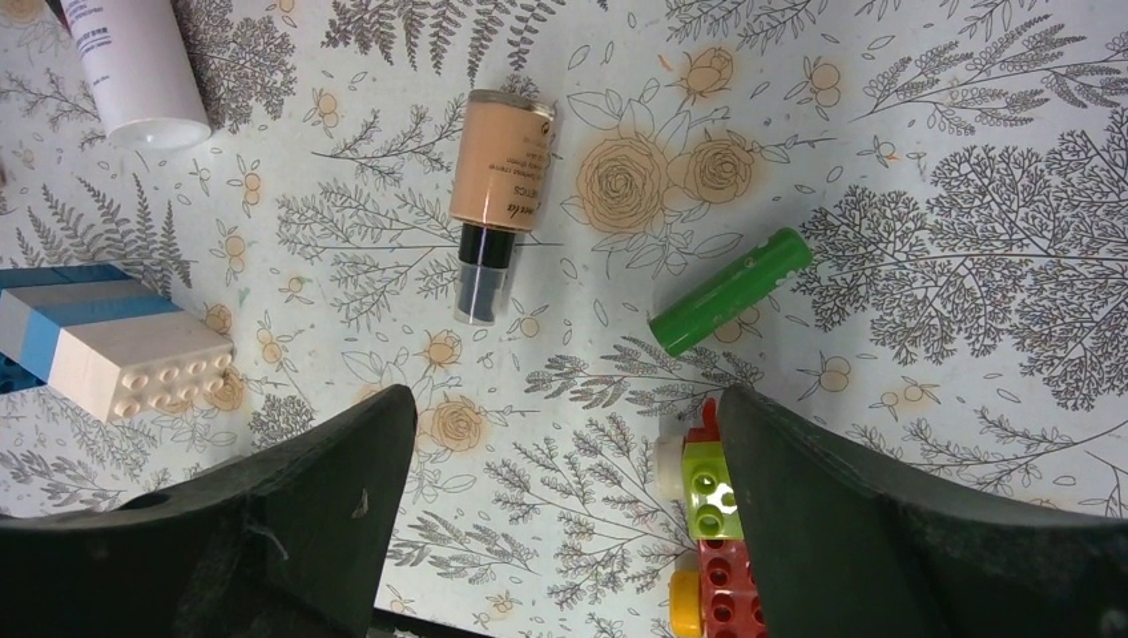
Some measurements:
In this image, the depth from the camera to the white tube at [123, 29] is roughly 26.3 cm.
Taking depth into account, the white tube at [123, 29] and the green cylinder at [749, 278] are 30.4 cm apart.
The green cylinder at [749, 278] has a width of 1.7 cm.
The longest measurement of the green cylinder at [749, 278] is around 6.9 cm.
